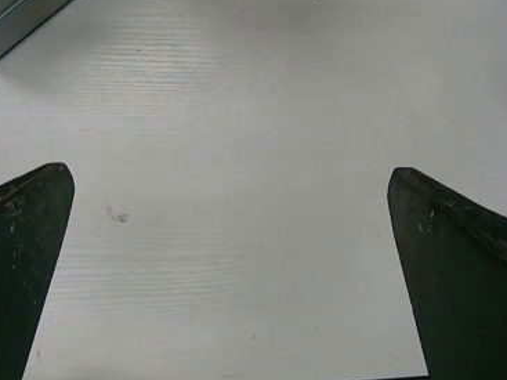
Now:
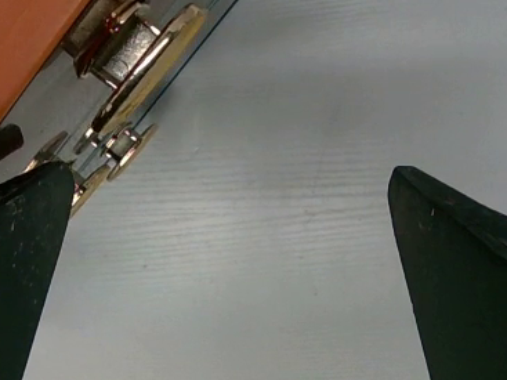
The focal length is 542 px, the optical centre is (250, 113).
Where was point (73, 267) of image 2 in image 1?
[73, 44]
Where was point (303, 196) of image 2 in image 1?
[273, 10]
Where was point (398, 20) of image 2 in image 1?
out of view
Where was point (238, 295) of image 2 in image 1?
[212, 85]
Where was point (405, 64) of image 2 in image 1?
out of view
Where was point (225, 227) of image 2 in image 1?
[211, 26]
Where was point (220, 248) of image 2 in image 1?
[204, 42]
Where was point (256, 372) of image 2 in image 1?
[218, 156]
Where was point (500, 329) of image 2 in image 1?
on the gripper
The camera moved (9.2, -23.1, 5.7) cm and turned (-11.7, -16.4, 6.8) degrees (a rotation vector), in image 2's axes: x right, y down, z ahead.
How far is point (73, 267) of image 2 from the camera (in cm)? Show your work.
Same point in image 1: (73, 44)
Lens distortion: small
Without the rotation = (73, 44) rotated by (11.7, 16.4, -6.8) degrees = (217, -54)
Parallax in y = -54 − 267 = -321 px
Pixels from centre = -54 − 113 = -167 px
Depth = (focal length × move down − pixels from centre × move ahead) ÷ parallax = (542 × (-23.1) − (-167) × 5.7) ÷ (-321) = (-12520.2 − (-951.9)) ÷ (-321) = -11568.3 ÷ (-321) = 36.0 cm
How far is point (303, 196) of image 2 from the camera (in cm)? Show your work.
Same point in image 1: (273, 10)
Lens distortion: small
Without the rotation = (273, 10) rotated by (11.7, 16.4, -6.8) degrees = (421, -133)
Parallax in y = -133 − 196 = -329 px
Pixels from centre = -133 − 113 = -246 px
Depth = (focal length × move down − pixels from centre × move ahead) ÷ parallax = (542 × (-23.1) − (-246) × 5.7) ÷ (-329) = (-12520.2 − (-1402.2)) ÷ (-329) = -11118 ÷ (-329) = 33.8 cm
